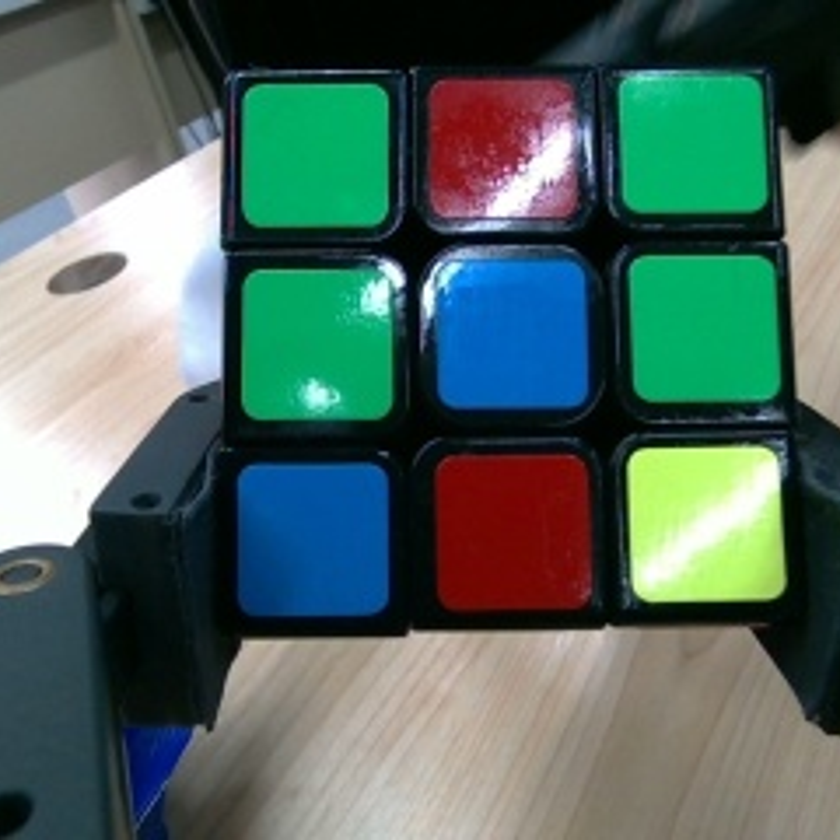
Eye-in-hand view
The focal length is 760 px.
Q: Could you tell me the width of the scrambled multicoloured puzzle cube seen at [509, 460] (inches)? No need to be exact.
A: 2
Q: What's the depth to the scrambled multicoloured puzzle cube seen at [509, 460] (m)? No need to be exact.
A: 0.08
